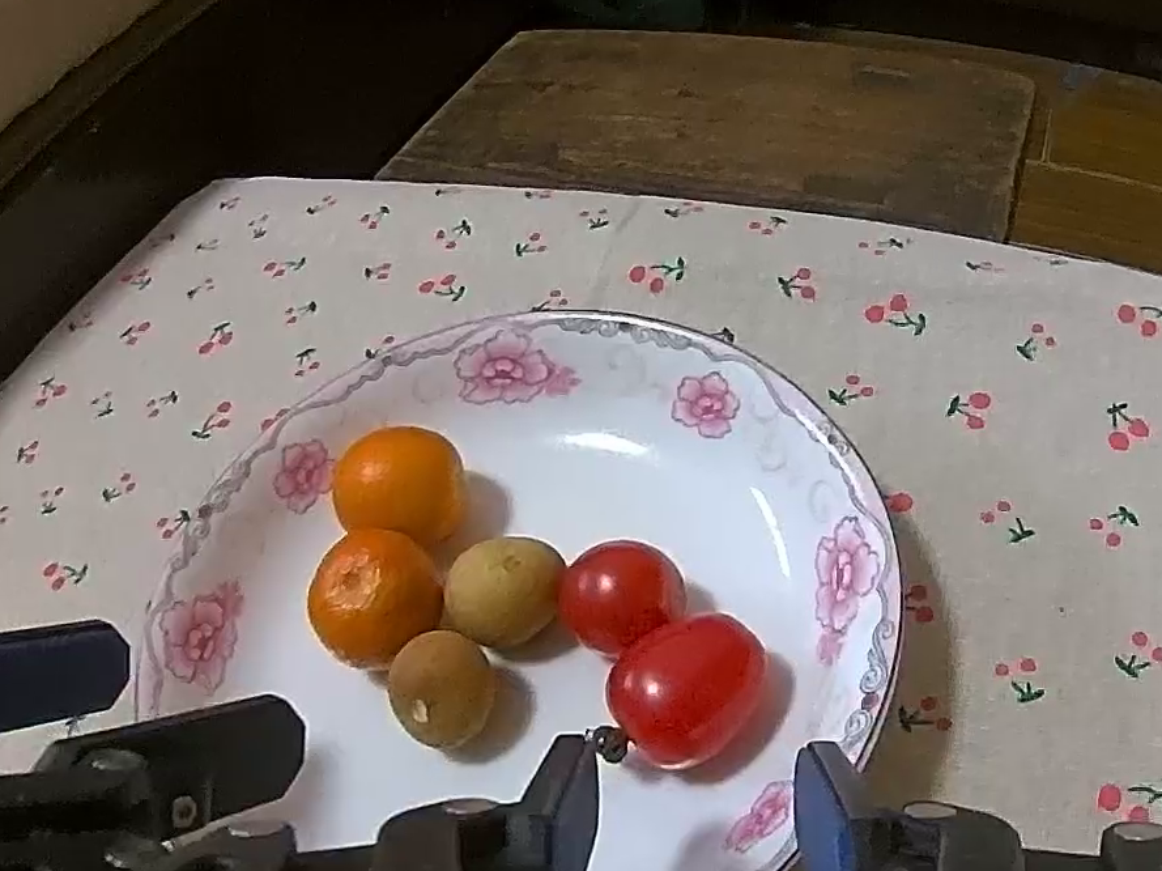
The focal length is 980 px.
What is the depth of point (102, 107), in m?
0.364
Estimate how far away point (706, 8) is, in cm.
93.0
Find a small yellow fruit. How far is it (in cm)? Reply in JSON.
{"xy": [438, 680], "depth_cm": 21.2}
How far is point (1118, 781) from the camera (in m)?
0.206
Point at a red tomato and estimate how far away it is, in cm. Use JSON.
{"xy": [685, 687], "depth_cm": 20.0}
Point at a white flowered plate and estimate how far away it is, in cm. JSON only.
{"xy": [591, 426], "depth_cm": 27.1}
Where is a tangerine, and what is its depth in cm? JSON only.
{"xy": [373, 598], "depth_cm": 22.0}
